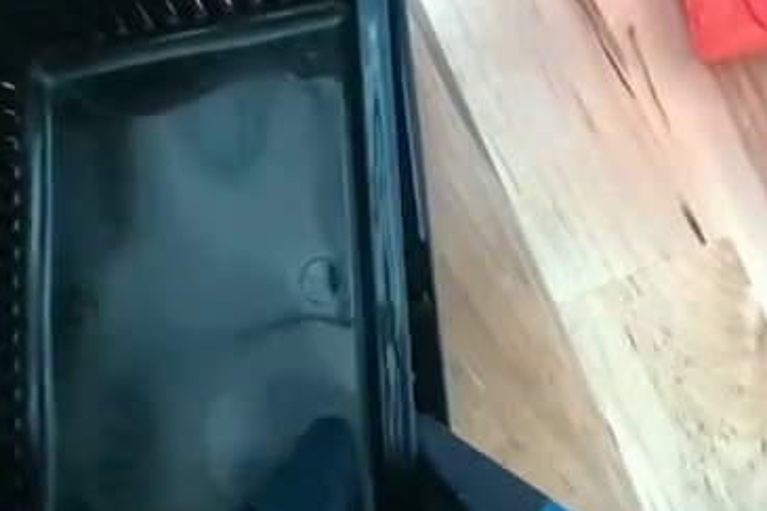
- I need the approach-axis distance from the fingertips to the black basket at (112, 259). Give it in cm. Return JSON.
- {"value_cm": 7}
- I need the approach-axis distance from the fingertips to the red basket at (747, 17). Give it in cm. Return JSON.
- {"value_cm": 7}
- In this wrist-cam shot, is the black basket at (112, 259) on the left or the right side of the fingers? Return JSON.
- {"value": "left"}
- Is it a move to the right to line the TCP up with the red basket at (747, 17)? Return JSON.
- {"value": true}
